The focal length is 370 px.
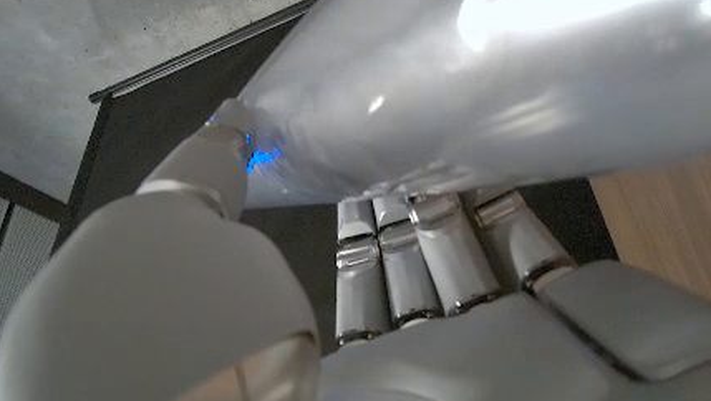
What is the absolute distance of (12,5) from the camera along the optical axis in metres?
0.805

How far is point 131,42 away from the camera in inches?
35.35

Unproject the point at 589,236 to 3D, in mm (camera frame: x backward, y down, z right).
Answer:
(-425, 39, 272)

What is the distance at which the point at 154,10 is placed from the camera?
2.762ft

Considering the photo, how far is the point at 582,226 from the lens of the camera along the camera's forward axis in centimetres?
43.3

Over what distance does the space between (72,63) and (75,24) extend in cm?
11.5

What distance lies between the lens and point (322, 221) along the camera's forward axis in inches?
20.82

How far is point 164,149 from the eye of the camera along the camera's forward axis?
728 millimetres

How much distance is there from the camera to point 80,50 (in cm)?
90.3

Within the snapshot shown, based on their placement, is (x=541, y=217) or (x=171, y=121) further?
(x=171, y=121)

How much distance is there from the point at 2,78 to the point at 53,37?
208 mm

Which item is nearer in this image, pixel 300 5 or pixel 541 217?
pixel 541 217

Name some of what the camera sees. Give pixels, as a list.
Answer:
- roll [564,47]

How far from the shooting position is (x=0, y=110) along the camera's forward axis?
1.016 m

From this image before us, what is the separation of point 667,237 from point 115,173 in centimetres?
85.9

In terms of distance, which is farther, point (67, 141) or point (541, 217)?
point (67, 141)

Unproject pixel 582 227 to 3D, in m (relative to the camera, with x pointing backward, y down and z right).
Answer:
(-0.432, 0.031, 0.268)

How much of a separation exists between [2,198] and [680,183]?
65.40 inches
